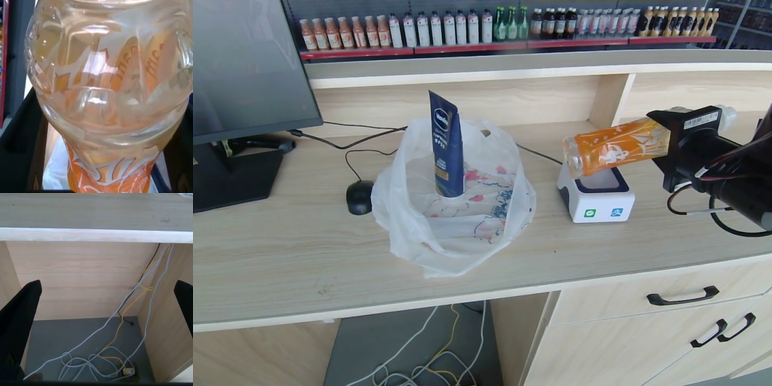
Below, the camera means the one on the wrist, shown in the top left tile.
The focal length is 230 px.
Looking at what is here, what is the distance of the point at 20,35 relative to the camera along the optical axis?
1791 mm

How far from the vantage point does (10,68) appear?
6.416ft

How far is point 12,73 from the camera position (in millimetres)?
1993

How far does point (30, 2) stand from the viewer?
5.414ft

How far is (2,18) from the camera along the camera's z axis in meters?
1.601

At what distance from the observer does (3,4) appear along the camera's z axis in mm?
1545

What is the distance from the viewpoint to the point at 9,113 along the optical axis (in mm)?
2221

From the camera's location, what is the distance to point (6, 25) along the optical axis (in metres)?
1.608

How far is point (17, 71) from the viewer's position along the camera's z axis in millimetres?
1989
